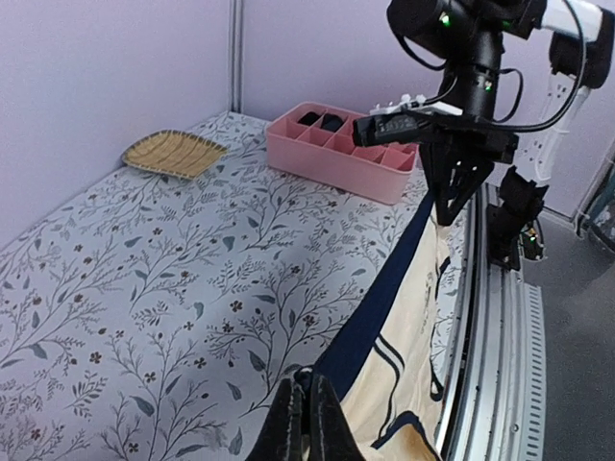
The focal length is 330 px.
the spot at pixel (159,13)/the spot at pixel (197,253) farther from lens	spot at pixel (159,13)
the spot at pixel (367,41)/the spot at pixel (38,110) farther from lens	spot at pixel (367,41)
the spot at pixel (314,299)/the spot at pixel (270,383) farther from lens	spot at pixel (314,299)
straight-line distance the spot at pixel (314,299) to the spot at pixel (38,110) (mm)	558
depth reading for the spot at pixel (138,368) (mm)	325
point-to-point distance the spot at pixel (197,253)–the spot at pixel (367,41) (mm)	610
